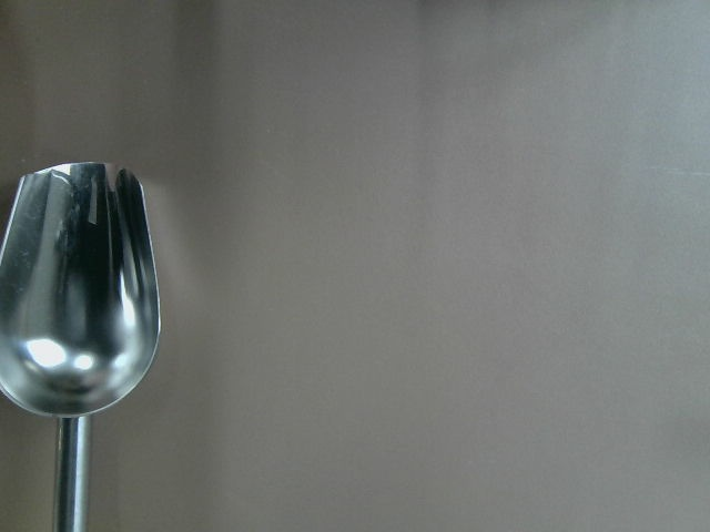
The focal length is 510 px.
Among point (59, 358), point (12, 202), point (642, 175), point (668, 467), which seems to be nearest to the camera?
point (59, 358)

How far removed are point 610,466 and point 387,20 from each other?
337 mm

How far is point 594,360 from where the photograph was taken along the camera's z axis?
351 millimetres

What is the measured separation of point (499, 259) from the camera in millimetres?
338

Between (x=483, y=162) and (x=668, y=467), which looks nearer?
(x=483, y=162)

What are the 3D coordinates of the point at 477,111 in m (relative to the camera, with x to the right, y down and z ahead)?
(0.077, -0.097, 0.326)

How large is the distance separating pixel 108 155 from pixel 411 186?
7.42 inches

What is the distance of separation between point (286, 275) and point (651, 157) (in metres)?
0.251

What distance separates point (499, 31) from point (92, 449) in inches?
14.71

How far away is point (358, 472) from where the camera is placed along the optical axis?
0.348m

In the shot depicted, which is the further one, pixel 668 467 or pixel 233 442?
pixel 668 467

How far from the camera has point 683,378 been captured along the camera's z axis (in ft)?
1.173

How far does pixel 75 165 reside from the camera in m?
0.294

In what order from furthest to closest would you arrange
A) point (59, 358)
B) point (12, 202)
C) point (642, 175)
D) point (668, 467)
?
point (668, 467) → point (642, 175) → point (12, 202) → point (59, 358)

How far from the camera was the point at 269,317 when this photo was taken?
13.07 inches

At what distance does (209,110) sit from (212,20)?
0.174 feet

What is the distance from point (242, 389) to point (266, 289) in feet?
0.224

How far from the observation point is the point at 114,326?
0.973 ft

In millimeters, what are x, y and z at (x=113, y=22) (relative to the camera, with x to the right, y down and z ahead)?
(-145, -145, 305)

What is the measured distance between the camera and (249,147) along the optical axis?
319 millimetres

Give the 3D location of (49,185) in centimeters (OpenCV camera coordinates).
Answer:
(-17.4, -4.5, 29.0)

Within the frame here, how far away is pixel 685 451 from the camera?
1.195 ft
